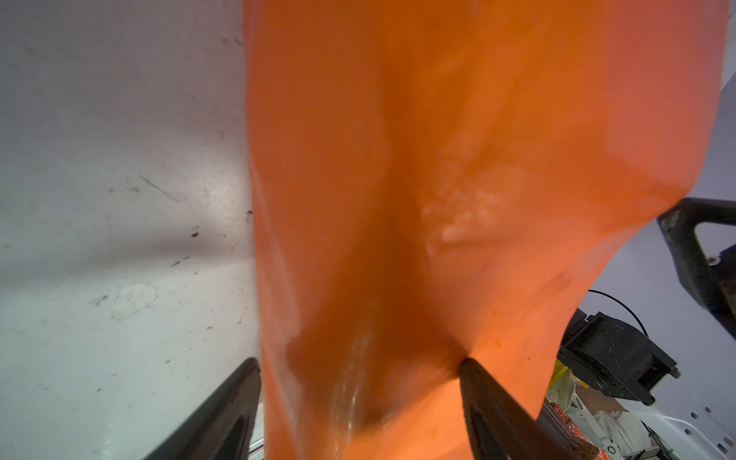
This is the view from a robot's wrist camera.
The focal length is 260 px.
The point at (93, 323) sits 4 in from the camera.
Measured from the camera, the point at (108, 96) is 3 in away.
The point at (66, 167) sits 3 in from the camera.
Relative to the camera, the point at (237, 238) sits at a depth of 4 in.
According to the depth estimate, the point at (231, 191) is 4 in from the camera.
